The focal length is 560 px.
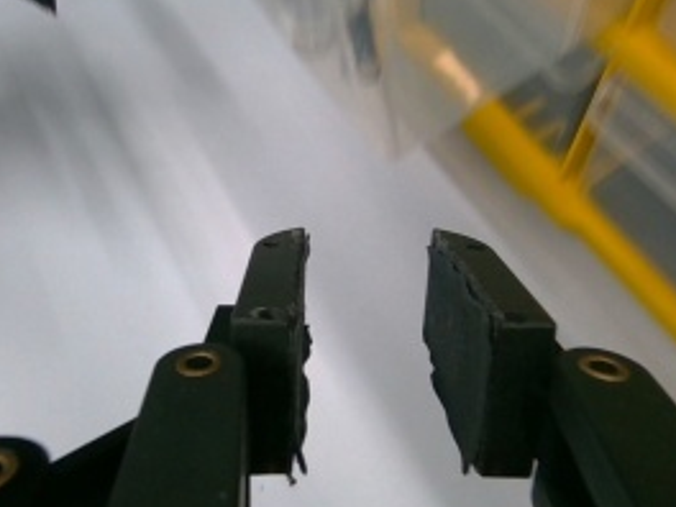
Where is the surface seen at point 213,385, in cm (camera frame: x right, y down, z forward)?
(-1.4, 1.5, 6.4)

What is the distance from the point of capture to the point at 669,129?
0.575 feet

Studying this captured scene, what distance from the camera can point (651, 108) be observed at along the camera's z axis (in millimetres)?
177

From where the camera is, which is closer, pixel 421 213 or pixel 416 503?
pixel 416 503

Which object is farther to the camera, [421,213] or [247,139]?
[247,139]

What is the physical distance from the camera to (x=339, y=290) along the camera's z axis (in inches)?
11.10

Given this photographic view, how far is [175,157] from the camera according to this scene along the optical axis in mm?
328

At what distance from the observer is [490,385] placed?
74 millimetres

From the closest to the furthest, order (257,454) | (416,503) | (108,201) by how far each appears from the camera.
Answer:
(257,454)
(416,503)
(108,201)

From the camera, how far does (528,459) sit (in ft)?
0.250

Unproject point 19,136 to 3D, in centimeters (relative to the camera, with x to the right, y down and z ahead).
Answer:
(-21.0, -7.7, 35.3)

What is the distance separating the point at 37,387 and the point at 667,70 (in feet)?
1.015

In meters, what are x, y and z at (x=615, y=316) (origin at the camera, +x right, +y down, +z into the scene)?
(0.125, 0.028, 0.257)

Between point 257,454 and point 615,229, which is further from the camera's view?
point 615,229

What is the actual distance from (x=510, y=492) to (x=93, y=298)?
229 mm

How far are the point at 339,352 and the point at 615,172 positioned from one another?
0.143 meters

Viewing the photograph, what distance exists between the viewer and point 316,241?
29.4 centimetres

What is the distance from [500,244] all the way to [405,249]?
46 mm

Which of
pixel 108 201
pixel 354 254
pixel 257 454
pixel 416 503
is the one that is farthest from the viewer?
pixel 108 201

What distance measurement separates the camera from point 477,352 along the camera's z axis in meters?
0.077

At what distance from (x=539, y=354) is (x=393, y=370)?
197mm

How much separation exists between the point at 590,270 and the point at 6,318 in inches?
12.15

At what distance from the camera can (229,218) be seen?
307 mm
